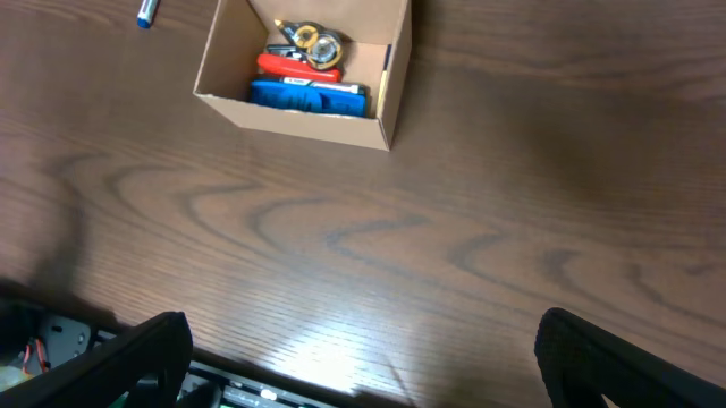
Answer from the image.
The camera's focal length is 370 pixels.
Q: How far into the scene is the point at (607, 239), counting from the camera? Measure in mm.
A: about 371 millimeters
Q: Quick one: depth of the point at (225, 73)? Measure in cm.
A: about 39.8 centimeters
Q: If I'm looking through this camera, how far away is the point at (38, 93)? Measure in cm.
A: about 51.5 centimeters
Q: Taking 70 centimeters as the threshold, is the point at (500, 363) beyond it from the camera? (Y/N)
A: N
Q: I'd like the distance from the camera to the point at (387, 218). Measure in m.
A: about 0.410 meters
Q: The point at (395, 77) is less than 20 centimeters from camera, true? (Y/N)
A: N
